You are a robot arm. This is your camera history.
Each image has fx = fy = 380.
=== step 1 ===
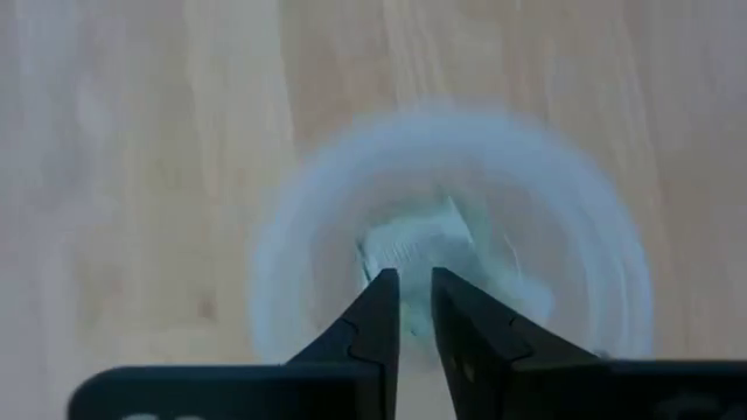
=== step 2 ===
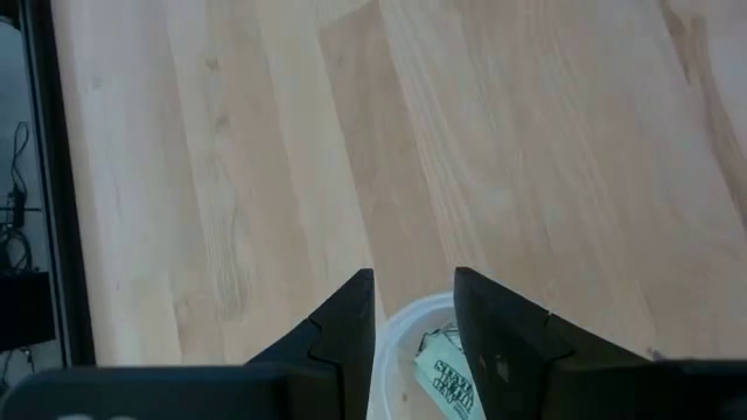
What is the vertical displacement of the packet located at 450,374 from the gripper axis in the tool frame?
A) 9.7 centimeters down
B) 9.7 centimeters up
A) 9.7 centimeters down
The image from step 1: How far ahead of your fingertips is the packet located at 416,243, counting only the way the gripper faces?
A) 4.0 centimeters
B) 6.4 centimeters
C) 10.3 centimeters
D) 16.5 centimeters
A) 4.0 centimeters
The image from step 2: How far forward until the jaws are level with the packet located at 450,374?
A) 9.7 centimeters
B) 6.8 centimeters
B) 6.8 centimeters
